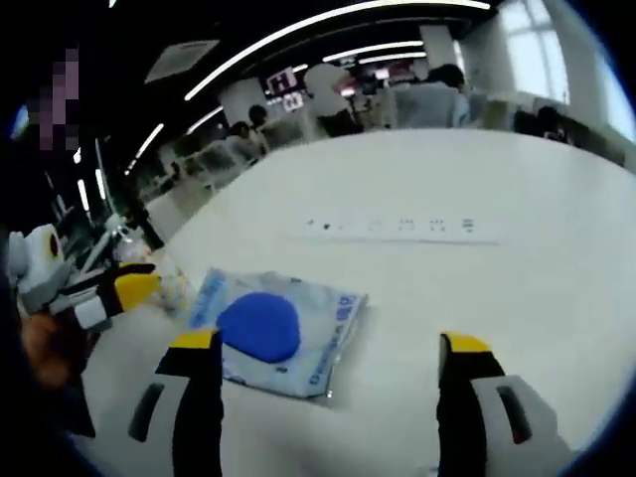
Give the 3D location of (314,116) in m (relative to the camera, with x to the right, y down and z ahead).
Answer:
(-0.173, -1.588, 2.325)

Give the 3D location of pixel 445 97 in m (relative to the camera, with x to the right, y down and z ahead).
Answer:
(0.700, -0.862, 0.890)

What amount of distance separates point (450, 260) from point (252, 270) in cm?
25.1

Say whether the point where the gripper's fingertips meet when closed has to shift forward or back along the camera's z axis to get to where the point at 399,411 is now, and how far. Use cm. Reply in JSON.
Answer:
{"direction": "back", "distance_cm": 1.8}

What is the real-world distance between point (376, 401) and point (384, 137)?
697 mm

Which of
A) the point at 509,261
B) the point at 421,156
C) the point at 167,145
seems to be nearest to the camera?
the point at 509,261

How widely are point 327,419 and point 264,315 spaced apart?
4.72 inches

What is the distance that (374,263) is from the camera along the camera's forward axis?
23.0 cm

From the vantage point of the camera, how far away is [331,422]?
11.6cm

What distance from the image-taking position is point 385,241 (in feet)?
0.826

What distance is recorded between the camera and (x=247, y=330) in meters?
0.190

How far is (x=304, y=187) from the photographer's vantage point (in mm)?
453

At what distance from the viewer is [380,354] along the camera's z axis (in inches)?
5.97

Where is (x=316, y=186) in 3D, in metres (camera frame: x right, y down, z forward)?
(-0.025, -0.119, 0.435)

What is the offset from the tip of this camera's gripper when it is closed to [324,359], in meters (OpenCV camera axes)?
(-0.014, 0.035, 0.018)

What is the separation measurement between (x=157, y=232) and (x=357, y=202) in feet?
2.273

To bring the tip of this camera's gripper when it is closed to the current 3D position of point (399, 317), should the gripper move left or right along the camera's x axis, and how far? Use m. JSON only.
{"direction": "right", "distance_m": 0.053}

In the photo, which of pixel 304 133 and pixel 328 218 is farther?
pixel 304 133

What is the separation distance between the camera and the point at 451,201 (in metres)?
0.273

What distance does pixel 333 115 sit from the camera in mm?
2233

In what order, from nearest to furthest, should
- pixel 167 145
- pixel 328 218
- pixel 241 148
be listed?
1. pixel 328 218
2. pixel 241 148
3. pixel 167 145

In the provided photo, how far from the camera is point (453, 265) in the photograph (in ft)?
0.633

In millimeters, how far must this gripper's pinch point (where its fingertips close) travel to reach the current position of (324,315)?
59

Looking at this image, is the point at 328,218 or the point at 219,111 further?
the point at 219,111

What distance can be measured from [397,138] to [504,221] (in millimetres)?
475

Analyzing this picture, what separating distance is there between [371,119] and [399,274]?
325.8 centimetres

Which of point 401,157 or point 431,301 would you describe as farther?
point 401,157
